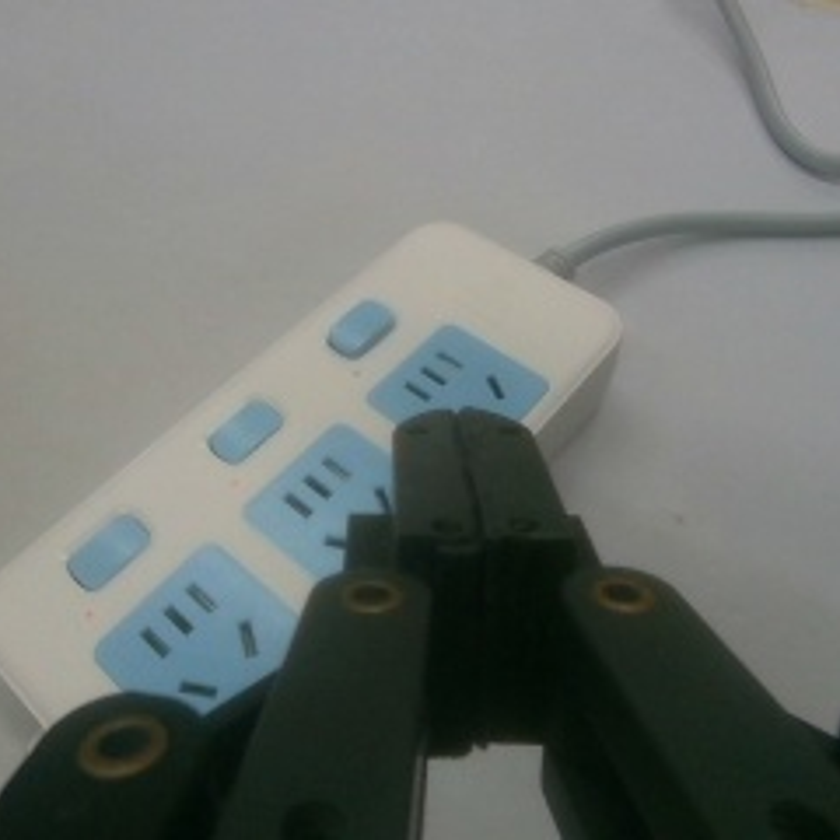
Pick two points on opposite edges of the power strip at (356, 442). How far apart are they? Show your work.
Real size ≈ 16.5 cm
Edge pixels: (30, 704), (560, 280)
Size in pixels = √((560 - 30)² + (704 - 280)²) = 679 px
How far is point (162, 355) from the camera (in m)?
0.241
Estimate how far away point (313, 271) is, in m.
0.260
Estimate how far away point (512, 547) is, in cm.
8.1
